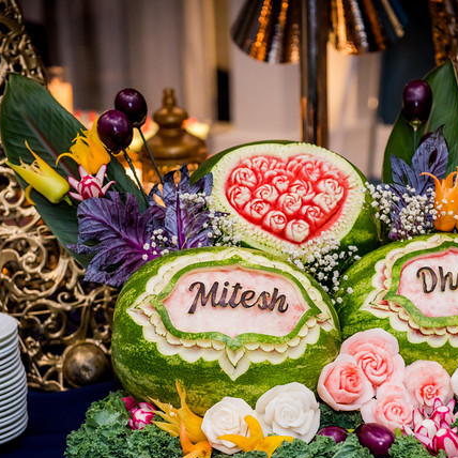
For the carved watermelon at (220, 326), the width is 0.2 m.
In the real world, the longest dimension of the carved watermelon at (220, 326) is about 0.3 m.
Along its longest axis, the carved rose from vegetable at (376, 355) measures 0.1 m.
